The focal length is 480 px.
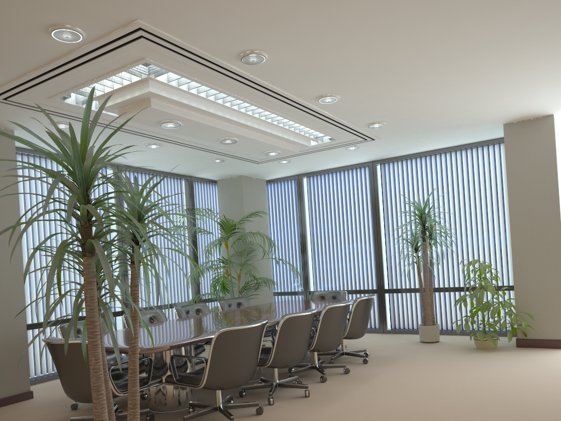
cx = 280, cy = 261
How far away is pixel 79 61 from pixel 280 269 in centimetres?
646

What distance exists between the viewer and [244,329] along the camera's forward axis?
395 cm

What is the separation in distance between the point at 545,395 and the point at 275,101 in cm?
383

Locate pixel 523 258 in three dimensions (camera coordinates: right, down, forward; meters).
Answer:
(3.27, -0.05, 6.50)

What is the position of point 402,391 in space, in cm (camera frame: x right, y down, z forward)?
(120, 128, 477)

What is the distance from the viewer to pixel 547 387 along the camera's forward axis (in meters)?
4.60

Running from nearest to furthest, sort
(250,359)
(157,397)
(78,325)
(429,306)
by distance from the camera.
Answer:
(250,359) → (157,397) → (78,325) → (429,306)

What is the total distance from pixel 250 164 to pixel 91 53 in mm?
4562

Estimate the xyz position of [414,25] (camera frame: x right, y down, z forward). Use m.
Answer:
(1.00, -1.76, 3.60)

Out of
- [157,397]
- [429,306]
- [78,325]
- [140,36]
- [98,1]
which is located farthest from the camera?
[429,306]

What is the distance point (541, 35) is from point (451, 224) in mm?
4289

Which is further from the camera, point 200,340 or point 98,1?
point 200,340

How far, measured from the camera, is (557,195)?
626cm

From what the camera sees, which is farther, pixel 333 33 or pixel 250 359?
pixel 250 359

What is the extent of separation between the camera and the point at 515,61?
14.5 feet

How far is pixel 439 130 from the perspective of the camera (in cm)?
668

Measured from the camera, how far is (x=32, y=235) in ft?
21.1

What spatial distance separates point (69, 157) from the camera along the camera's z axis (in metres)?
1.80

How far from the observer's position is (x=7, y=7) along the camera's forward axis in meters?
3.01

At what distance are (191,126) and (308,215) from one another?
179 inches

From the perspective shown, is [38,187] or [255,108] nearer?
[255,108]

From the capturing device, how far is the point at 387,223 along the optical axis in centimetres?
855

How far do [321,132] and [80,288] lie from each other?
501 centimetres
